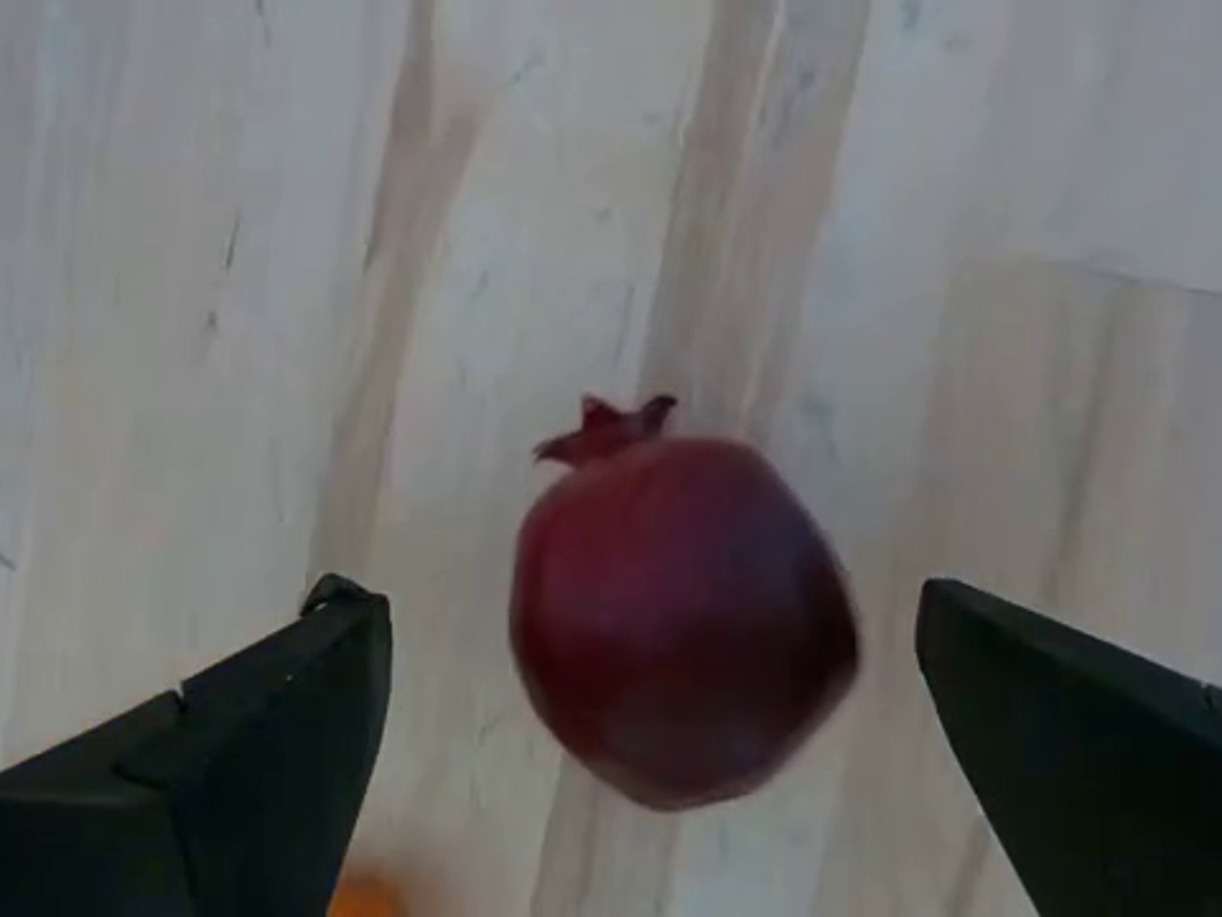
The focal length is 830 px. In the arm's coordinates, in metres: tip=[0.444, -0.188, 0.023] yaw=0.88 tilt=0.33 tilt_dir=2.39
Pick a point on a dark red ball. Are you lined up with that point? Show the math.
Dark red ball: pixel (686, 612)
Going straight down, the gripper lands at: (652, 610)
Error right in the image ~ 0.001 m
Error up in the image ~ 0.003 m
Image right, in the arm's axes = (cos(yaw), sin(yaw)) = (cos(0.88), sin(0.88)) = (0.637, 0.771)
Image up, in the arm's axes = (-sin(yaw), cos(yaw)) = (-0.771, 0.637)
Move = error right * image right + error up * image up = 0.001 * (0.637, 0.771) + 0.003 * (-0.771, 0.637) = (-0.002, 0.003) m
Goal = tip + move = (0.444, -0.188) + (-0.002, 0.003) = (0.442, -0.185) m
Distance to move = sqrt((-0.002)**2 + 0.003**2) = 0.004 m
Lined up (within 0.02 m)? 0.004 < 0.02, so yes
